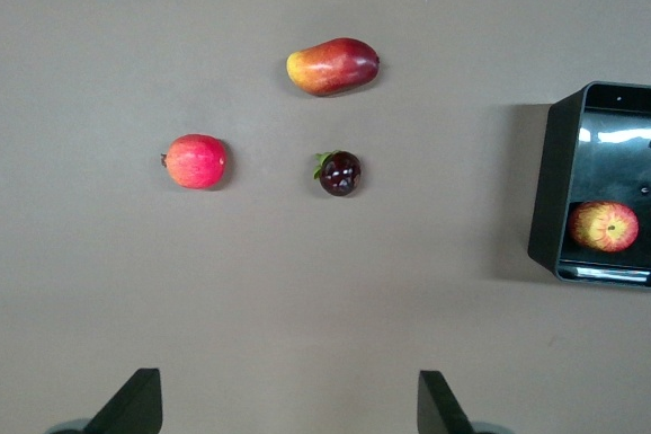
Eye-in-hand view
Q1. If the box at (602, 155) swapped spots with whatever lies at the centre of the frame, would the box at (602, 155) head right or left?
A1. left

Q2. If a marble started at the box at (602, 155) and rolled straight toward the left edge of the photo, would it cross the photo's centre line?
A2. yes

